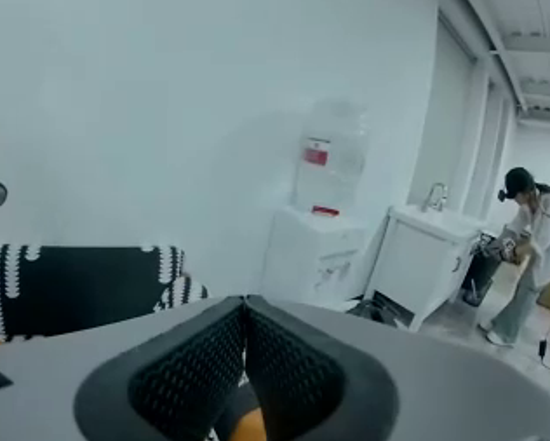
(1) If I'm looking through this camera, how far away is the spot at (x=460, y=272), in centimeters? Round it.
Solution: That's 189 centimeters.
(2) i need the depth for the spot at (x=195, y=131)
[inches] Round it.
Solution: About 33 inches from the camera.
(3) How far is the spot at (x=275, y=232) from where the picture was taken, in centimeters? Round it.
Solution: Around 116 centimeters.
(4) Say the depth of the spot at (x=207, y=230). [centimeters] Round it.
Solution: Roughly 103 centimeters from the viewpoint.
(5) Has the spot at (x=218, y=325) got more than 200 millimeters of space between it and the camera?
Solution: No
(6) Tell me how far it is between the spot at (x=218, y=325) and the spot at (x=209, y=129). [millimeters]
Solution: About 884 millimeters.
